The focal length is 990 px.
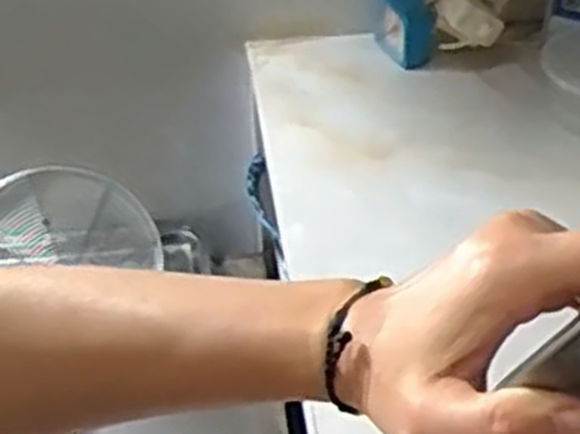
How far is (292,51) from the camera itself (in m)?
0.98

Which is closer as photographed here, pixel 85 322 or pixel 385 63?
pixel 85 322

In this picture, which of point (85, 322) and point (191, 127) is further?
point (191, 127)

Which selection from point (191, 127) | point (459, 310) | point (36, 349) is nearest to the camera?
point (459, 310)

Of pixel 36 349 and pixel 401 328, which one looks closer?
pixel 401 328

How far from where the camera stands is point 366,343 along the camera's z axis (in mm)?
324

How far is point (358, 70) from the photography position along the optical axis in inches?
38.80

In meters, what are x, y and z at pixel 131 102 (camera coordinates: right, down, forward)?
(-0.175, -0.129, 1.164)

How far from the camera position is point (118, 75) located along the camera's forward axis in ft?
3.79

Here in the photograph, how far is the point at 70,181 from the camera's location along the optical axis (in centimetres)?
103.8

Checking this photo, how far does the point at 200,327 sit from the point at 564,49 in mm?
647

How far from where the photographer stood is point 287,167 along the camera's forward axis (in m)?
0.88

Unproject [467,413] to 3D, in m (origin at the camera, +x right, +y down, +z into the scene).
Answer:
(0.050, 0.056, 0.276)

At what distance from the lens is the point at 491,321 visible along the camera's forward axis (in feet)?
0.96

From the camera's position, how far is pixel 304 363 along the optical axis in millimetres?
337

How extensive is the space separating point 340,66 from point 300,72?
0.04 metres

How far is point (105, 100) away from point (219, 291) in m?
0.84

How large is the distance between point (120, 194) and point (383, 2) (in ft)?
1.09

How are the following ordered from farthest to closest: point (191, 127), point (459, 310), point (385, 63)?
point (191, 127), point (385, 63), point (459, 310)

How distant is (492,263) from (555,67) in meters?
0.63

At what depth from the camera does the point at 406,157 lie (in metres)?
0.88

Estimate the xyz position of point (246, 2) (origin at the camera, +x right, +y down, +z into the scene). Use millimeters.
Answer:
(-47, -247, 1178)

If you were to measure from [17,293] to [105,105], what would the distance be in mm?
819
